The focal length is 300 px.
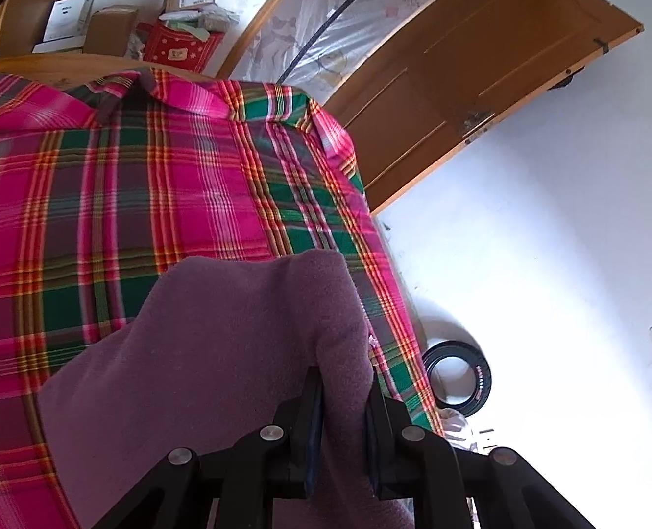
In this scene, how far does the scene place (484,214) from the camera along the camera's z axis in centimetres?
126.4

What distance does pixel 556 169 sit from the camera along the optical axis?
0.984 m

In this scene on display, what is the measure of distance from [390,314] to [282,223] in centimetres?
19.1

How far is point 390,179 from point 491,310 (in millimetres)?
771

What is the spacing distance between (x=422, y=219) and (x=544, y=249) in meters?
0.670

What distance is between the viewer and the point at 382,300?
16.26 inches

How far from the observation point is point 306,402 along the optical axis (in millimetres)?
93

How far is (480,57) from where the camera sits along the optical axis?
0.980 metres

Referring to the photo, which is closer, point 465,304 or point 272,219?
point 272,219

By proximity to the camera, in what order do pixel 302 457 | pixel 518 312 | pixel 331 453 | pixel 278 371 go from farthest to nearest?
pixel 518 312 > pixel 278 371 > pixel 331 453 > pixel 302 457

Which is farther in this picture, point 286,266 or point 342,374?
point 286,266

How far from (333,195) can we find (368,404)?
40.3 centimetres

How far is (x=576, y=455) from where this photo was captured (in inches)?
32.97

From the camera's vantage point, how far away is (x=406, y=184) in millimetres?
1259

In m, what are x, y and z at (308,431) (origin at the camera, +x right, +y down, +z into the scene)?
(-0.006, 0.049, 0.079)

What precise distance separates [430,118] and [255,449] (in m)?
1.408

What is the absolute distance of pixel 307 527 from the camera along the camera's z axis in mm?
96

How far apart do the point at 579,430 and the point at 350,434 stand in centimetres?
155.8

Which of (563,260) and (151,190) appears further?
(563,260)

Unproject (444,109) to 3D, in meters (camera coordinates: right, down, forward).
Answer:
(0.503, -0.696, 1.127)

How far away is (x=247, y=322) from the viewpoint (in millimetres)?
131

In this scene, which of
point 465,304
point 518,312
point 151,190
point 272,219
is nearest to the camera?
point 151,190

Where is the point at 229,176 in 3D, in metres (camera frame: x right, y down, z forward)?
(-0.118, -0.110, 0.349)
